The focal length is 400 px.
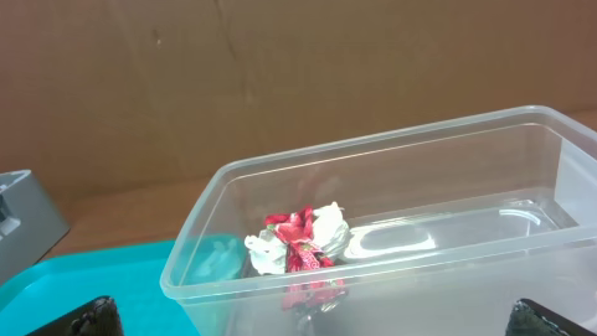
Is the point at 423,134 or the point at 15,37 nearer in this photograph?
the point at 423,134

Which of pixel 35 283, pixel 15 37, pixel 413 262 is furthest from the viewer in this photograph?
pixel 15 37

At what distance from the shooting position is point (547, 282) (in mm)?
236

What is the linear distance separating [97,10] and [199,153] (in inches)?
9.72

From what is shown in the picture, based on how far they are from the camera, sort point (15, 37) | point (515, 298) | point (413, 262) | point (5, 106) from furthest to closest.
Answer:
point (5, 106), point (15, 37), point (515, 298), point (413, 262)

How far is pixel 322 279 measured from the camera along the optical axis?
0.23 meters

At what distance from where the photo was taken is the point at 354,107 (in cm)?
59.8

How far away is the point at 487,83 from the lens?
1.842 feet

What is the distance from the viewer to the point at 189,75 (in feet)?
1.97

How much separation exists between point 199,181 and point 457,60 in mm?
435

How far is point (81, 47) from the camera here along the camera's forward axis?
0.60m

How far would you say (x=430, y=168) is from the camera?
0.40 m

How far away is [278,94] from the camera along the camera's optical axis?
0.60 meters

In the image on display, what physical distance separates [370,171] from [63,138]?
0.54 meters

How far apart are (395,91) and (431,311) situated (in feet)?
1.29

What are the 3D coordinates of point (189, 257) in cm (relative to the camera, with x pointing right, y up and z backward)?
(-7.9, -6.5, -29.4)

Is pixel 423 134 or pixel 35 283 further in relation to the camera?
pixel 35 283

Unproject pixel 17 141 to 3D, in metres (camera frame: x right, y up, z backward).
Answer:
(-0.469, 0.044, -0.686)

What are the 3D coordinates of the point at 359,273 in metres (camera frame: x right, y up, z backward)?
(0.035, -0.060, -0.227)

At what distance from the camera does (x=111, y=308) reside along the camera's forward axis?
3.65 inches

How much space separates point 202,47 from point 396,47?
0.27 m

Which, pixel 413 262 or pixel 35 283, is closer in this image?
pixel 413 262

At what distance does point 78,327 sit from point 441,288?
204 millimetres
